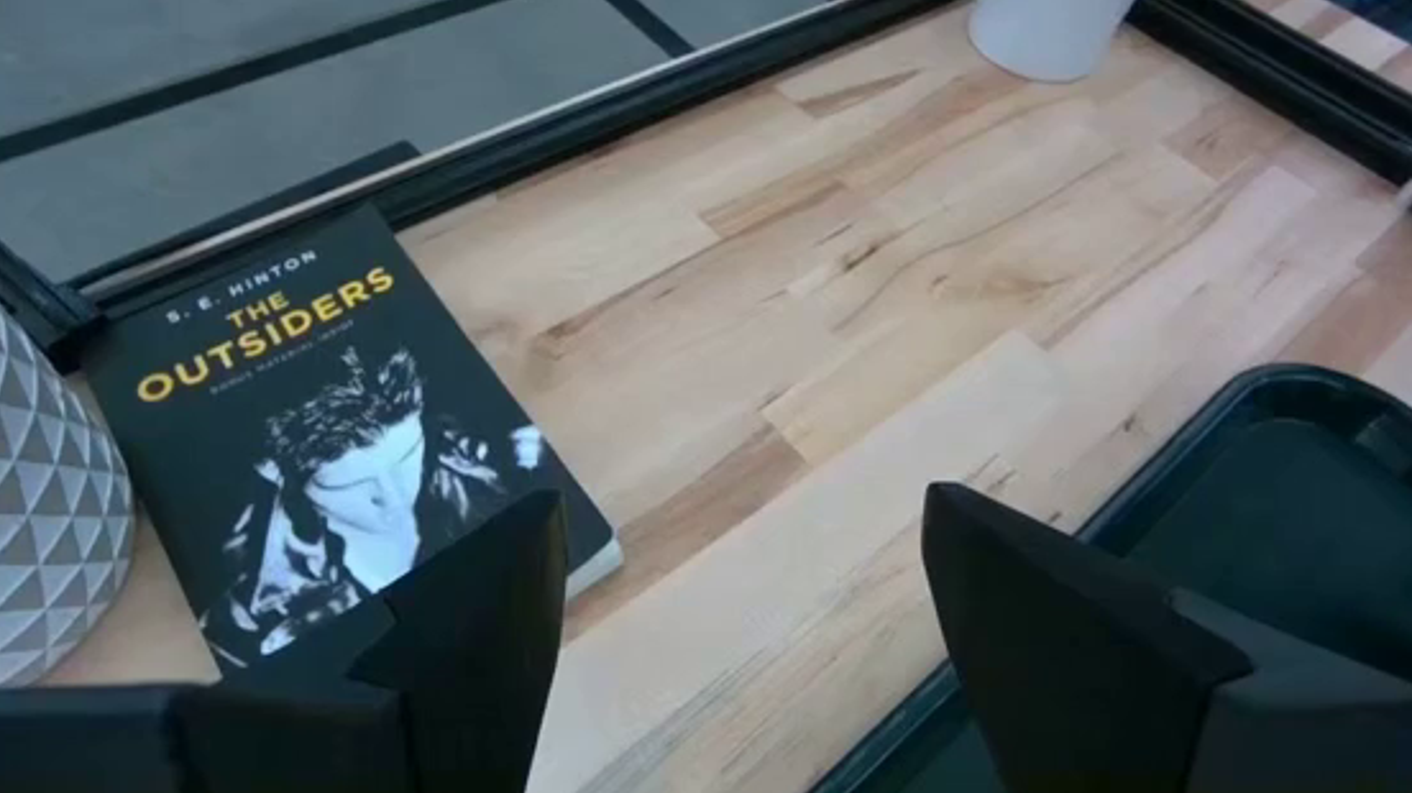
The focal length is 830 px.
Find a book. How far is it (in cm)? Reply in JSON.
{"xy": [328, 436], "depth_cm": 34.5}
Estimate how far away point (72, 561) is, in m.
0.285
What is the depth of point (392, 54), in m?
2.131
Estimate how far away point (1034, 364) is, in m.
0.432
